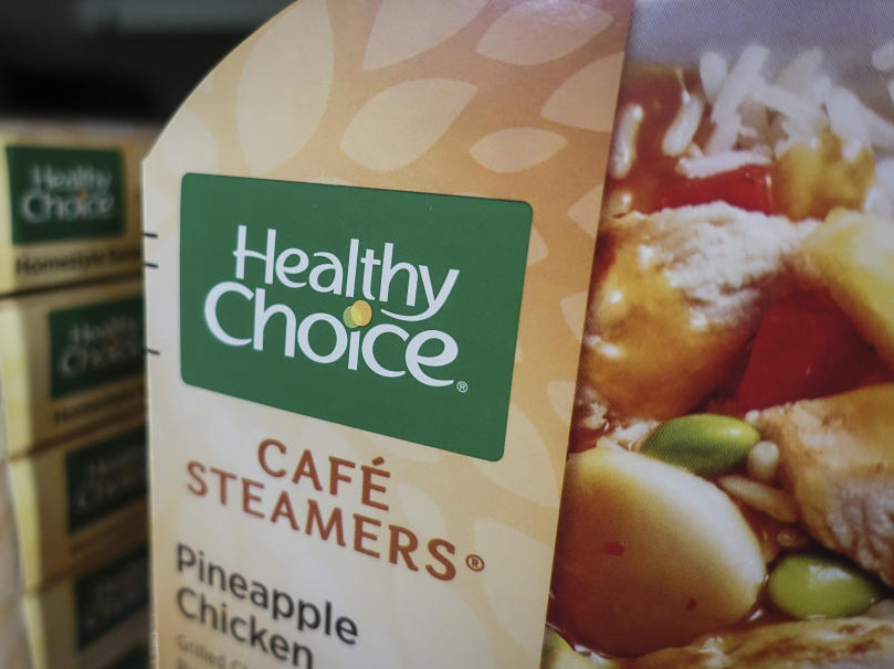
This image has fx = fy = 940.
[request] how long the healthy choice logo at (356, 304) in real life
[reply] about 29 mm
[request] Estimate the camera's range to the healthy choice logo at (356, 304).
[reply] about 80 mm
